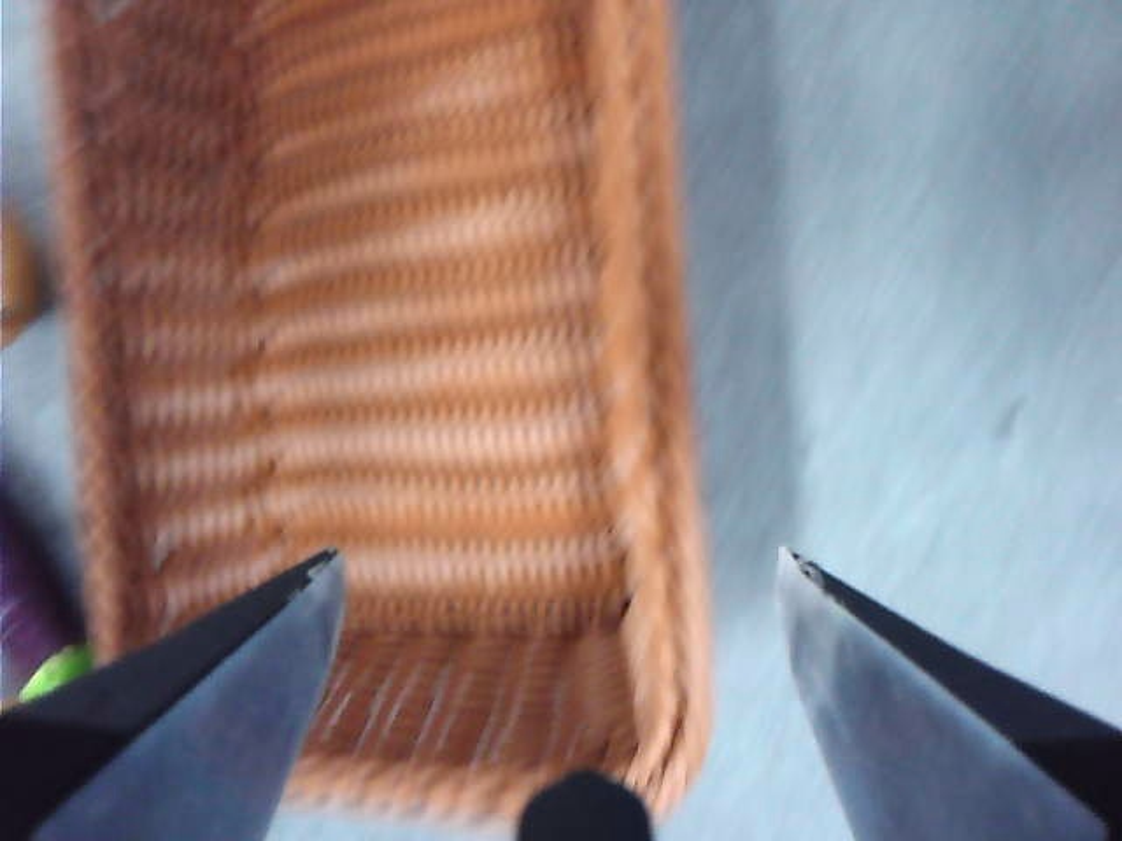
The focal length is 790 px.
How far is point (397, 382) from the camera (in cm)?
27.0
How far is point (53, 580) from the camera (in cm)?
32.4
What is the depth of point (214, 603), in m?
0.266
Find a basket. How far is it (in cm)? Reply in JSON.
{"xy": [372, 228], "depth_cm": 26.9}
